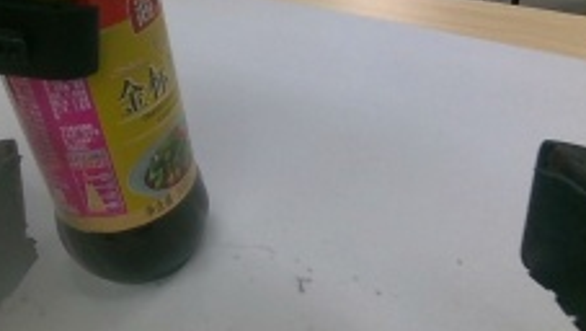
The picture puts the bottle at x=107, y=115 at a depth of eighteen centimetres.
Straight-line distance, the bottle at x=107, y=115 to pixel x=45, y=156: three centimetres.
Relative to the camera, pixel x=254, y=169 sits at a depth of twenty-nine centimetres.
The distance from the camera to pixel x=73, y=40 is fifteen centimetres.
